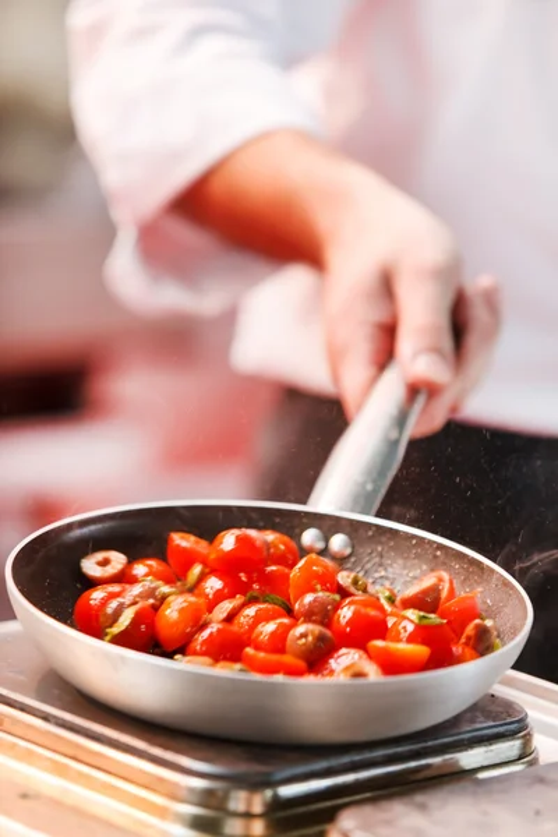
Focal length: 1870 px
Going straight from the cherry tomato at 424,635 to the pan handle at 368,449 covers 14.9 centimeters.
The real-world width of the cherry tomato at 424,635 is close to 2.9 centimeters.
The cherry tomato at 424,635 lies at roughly 79.9 centimeters from the camera.
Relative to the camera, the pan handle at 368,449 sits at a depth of 92.6 centimeters.
